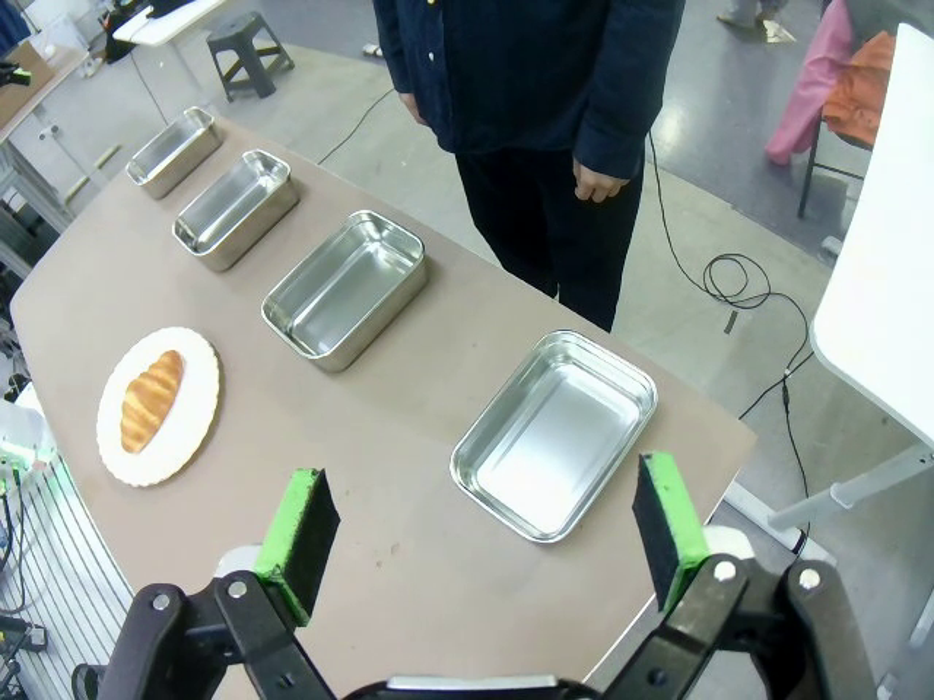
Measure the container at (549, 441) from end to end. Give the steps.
Real span ≈ 18.4 cm
Opposite edges: (495, 514), (614, 355)
Span in the image = sqrt((614 - 495)^2 + (514 - 355)^2) = 199 px
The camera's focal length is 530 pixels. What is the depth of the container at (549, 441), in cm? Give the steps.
Distance from the camera = focal length * real span / span in the image = 530 * 18.4 / 199 = 49.0 cm
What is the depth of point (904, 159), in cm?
59.2
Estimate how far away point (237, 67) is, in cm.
249.7
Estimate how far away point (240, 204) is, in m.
0.734
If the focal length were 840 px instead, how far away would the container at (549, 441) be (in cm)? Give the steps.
Distance from the camera = focal length * real span / span in the image = 840 * 18.4 / 199 = 77.7 cm
